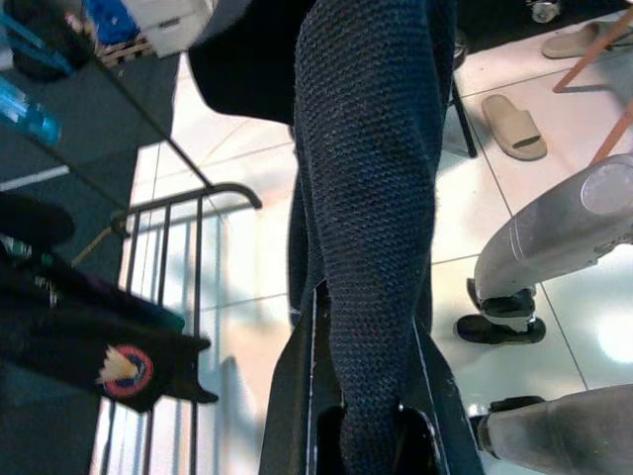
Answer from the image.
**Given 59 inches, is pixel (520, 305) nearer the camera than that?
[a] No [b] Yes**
b

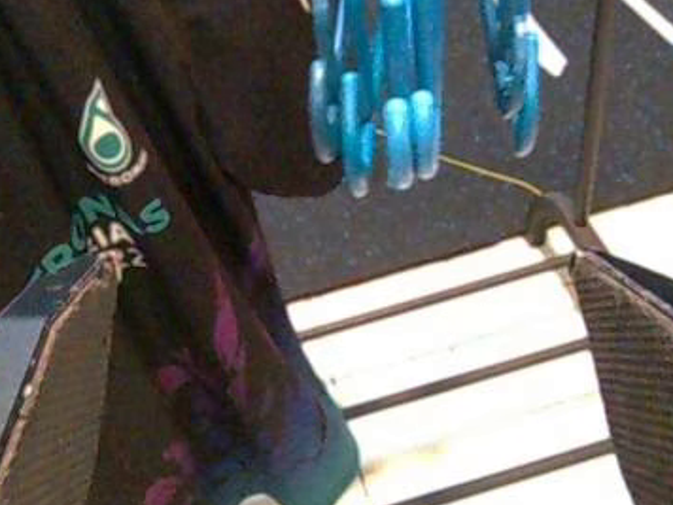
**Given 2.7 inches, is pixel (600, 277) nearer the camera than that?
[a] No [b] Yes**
a

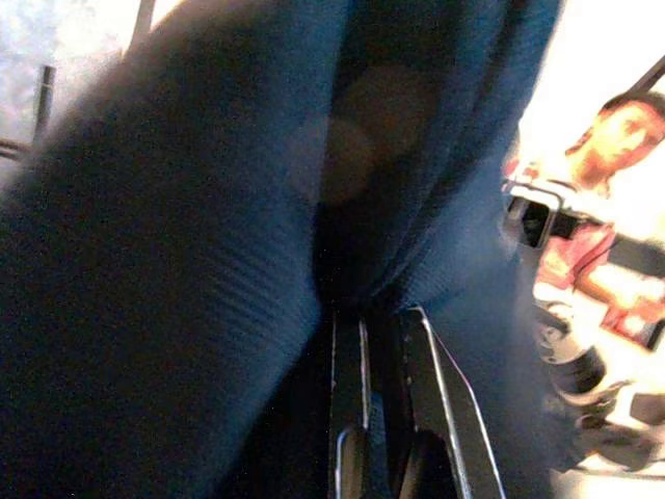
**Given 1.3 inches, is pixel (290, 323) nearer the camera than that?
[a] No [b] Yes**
a

